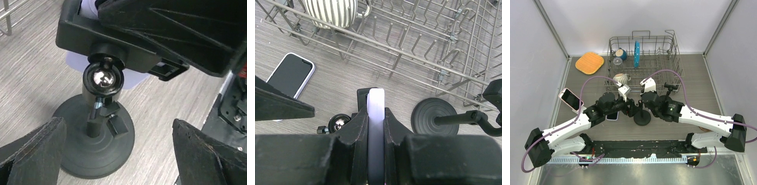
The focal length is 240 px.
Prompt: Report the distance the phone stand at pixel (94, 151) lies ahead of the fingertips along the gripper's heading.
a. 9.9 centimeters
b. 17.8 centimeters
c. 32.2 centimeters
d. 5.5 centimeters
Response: d

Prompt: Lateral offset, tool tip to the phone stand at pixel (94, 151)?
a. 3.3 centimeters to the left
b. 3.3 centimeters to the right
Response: a

